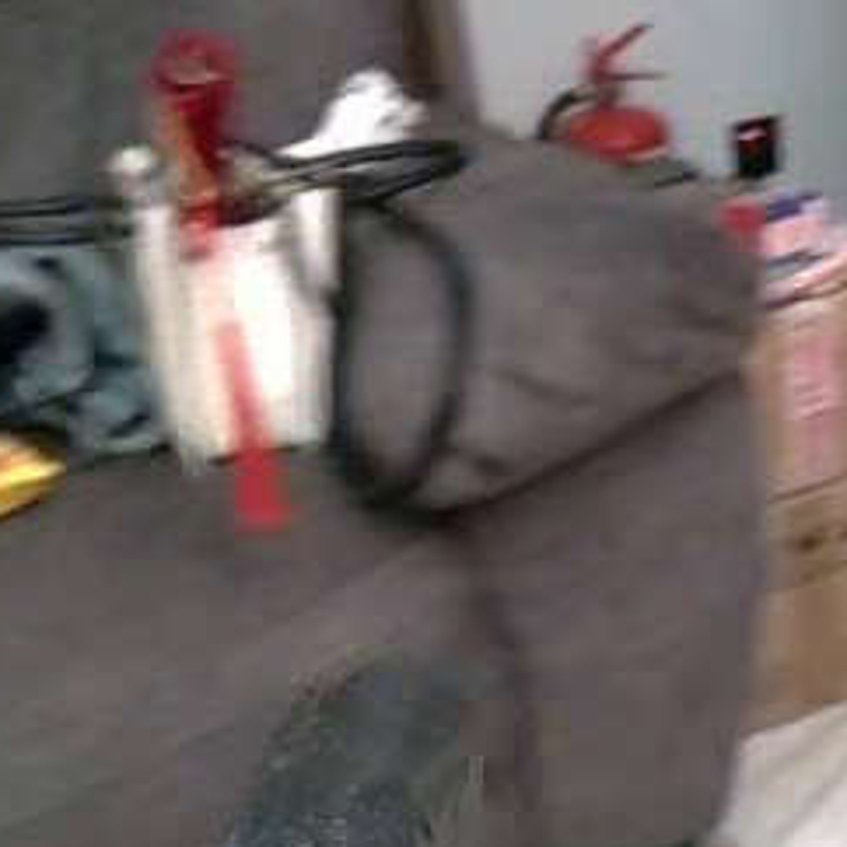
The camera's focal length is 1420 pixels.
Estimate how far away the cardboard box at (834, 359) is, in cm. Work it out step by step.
Actual size ≈ 16.5 cm
Endpoints: (834, 292), (834, 481)
Size in pixels = 481 - 292 = 189 px
Distance from the camera = focal length · actual size / size in pixels = 1420 · 16.5 / 189 = 124.0 cm
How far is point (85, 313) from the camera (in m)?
0.974
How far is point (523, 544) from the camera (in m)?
0.921
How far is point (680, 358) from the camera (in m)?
0.879
